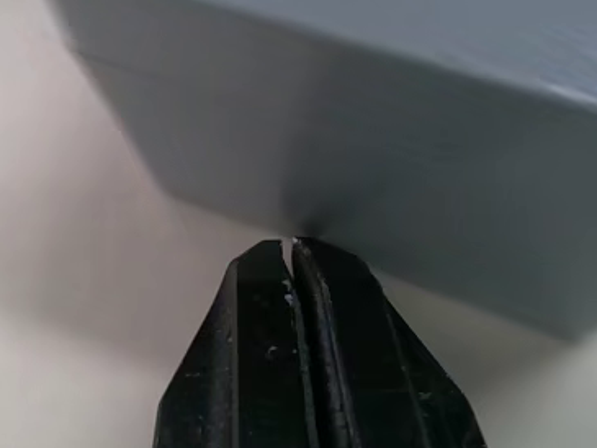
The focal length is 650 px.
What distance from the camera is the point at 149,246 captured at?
0.10 meters

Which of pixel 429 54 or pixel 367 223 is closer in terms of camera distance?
pixel 429 54

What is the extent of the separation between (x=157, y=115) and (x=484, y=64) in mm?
40

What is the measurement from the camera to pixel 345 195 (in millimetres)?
77

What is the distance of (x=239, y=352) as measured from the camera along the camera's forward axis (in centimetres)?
6.7

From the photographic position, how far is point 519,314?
0.10 m

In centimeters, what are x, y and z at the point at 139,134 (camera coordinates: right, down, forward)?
(-2.1, -1.2, 8.5)

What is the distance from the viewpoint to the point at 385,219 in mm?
81

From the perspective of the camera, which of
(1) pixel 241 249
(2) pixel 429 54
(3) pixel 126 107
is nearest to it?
(2) pixel 429 54

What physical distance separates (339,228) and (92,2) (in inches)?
1.77

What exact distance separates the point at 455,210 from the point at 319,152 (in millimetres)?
16

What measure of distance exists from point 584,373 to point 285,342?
50 millimetres

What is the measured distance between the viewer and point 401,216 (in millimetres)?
78

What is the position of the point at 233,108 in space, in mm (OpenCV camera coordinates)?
(-7, -12, 68)

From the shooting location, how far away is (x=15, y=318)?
98mm

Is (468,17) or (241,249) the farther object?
(241,249)

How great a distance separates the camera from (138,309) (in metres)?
0.10

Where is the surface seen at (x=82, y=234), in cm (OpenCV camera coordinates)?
(-3.5, 0.2, 10.2)

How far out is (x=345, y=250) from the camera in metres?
0.10

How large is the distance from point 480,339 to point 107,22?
0.07m

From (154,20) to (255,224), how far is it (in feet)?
0.16

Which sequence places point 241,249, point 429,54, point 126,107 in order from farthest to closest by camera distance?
point 241,249
point 126,107
point 429,54

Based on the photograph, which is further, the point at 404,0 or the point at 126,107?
the point at 126,107
